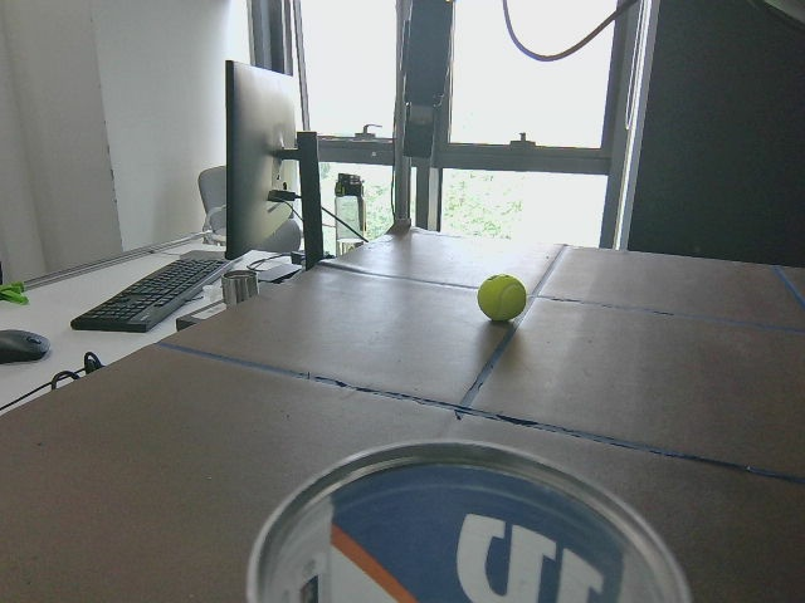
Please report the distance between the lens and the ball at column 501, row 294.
0.80 metres.
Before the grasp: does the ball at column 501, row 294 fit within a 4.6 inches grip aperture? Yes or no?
Yes.
